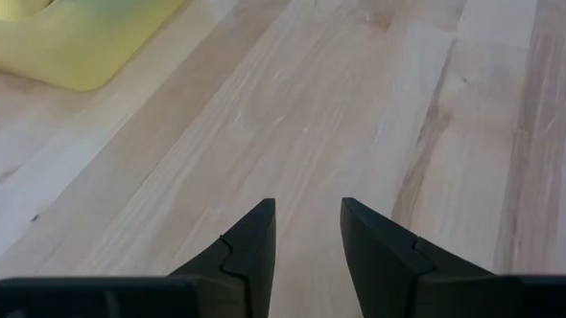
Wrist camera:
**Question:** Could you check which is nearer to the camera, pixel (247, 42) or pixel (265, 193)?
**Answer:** pixel (265, 193)

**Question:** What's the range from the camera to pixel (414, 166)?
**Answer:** 170 millimeters

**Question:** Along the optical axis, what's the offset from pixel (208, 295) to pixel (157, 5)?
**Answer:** 241 millimeters

